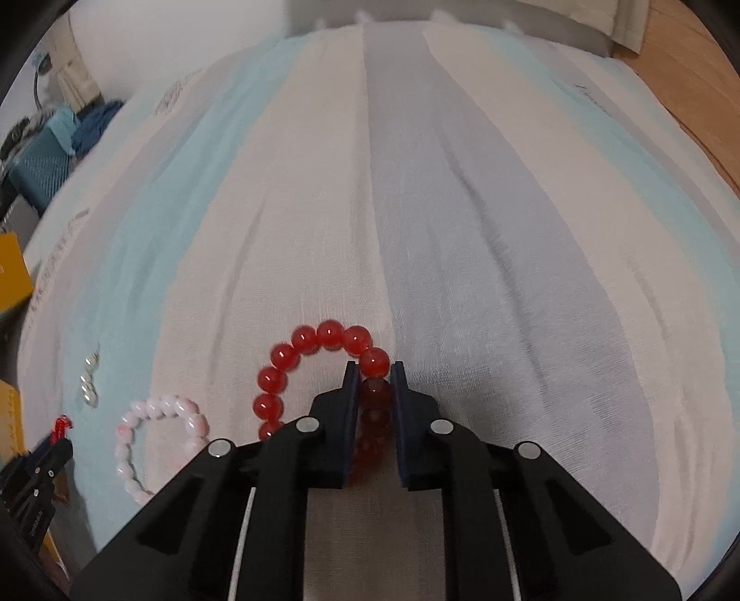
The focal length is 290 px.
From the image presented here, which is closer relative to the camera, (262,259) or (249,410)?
(249,410)

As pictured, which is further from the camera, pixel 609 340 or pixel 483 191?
pixel 483 191

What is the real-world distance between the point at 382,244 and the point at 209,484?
0.485 ft

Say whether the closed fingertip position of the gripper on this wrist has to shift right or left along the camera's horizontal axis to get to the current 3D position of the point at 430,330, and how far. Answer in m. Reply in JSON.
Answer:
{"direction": "right", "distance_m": 0.025}

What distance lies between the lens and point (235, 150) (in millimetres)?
251

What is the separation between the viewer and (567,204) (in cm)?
18.1

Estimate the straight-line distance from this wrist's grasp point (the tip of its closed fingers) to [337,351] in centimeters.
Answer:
2.5

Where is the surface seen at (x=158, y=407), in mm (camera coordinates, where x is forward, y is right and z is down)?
(115, -122, 59)

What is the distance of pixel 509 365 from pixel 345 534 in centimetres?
11.0

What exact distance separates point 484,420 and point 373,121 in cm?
28.2

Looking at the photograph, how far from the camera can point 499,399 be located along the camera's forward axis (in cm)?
11.8

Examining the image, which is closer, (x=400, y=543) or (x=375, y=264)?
(x=400, y=543)

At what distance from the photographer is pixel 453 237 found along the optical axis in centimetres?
16.7

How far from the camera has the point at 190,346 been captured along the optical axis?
0.460 ft

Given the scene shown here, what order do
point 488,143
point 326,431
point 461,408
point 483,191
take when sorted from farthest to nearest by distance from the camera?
point 488,143 → point 483,191 → point 461,408 → point 326,431

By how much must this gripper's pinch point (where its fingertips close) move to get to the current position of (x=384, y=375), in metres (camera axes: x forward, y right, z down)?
(-0.004, 0.002, -0.003)

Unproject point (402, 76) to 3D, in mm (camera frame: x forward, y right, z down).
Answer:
(334, 37, -343)

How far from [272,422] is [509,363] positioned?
11.6 cm

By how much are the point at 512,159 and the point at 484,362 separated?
190 millimetres

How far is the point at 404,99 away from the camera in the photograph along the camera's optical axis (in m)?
0.284

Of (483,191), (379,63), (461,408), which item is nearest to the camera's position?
(461,408)

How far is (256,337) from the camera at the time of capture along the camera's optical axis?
0.142m

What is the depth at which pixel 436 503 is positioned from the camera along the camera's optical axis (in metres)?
0.098

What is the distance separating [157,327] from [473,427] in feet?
0.645

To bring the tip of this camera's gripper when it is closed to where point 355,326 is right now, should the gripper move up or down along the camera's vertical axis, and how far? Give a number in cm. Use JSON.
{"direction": "up", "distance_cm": 2.5}

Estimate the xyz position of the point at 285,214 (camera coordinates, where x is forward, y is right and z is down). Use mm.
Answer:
(188, -65, -62)

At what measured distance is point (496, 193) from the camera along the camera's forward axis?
0.187m
